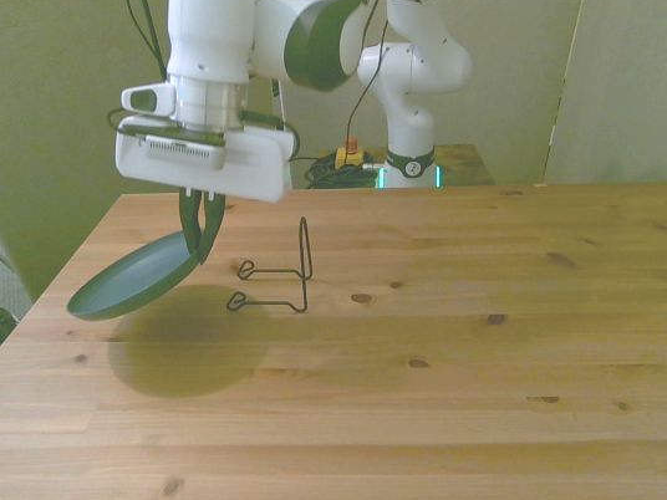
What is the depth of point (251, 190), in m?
0.549
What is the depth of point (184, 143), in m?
0.543
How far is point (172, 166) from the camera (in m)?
0.551
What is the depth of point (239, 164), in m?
0.540
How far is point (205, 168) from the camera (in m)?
0.547
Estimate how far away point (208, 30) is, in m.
0.471
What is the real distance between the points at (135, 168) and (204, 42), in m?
0.174
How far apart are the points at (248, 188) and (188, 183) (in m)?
0.071
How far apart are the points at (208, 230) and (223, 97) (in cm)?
16.4
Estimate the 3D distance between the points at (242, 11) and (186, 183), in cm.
19.7
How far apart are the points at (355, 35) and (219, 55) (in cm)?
14.9
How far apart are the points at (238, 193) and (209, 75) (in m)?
0.132
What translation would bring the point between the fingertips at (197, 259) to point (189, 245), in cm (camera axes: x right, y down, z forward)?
-0.4, -1.8, -1.8
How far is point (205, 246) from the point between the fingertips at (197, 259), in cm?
3.0
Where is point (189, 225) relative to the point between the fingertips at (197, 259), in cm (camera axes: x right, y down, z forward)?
-0.1, -4.2, -2.7
